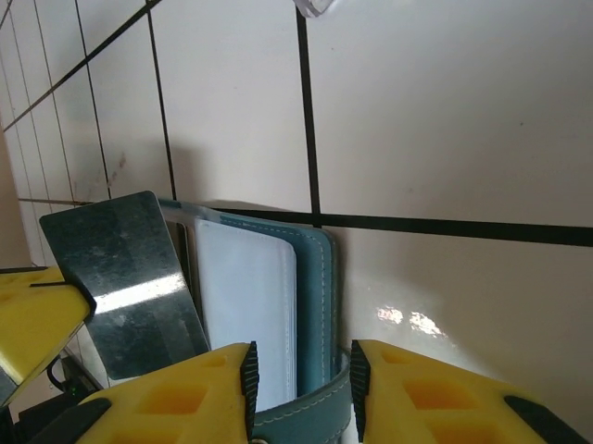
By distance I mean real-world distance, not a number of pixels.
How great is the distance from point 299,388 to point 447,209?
0.093 metres

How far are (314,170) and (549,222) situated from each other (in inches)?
2.62

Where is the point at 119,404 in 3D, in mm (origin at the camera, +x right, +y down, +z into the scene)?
(-31, 31, 63)

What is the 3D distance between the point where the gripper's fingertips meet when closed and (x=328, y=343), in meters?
0.031

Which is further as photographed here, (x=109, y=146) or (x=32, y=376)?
(x=109, y=146)

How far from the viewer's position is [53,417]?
382mm

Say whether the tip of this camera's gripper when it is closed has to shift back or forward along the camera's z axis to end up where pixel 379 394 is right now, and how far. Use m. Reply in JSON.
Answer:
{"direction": "back", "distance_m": 0.026}

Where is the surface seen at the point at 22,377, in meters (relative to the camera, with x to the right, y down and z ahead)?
(-0.111, 0.061, 0.146)

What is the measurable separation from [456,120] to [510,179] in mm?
18

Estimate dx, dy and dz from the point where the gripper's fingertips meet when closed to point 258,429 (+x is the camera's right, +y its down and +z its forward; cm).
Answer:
(-1.2, 1.8, -0.1)

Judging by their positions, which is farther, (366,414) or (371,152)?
(371,152)

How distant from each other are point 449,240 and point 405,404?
4.6 cm

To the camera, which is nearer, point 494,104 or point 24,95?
point 494,104

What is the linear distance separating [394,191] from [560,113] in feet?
0.133

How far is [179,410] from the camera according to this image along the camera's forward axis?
7.2 cm

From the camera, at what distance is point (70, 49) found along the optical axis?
0.264 metres

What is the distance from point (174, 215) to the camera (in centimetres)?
18.0

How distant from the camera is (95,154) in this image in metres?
0.268

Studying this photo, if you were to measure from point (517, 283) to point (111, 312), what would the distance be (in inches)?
6.50

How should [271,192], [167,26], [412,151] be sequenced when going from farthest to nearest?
[167,26], [271,192], [412,151]

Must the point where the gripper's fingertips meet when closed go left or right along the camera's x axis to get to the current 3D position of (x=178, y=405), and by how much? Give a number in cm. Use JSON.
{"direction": "left", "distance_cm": 2.5}

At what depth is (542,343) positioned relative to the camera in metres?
0.081

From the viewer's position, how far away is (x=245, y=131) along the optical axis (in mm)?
141

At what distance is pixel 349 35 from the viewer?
0.101 meters

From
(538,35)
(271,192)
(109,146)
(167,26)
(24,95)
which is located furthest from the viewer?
(24,95)

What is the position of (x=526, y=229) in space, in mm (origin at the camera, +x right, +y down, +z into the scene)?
(50, 1, 79)

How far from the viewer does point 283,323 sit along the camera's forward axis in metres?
0.136
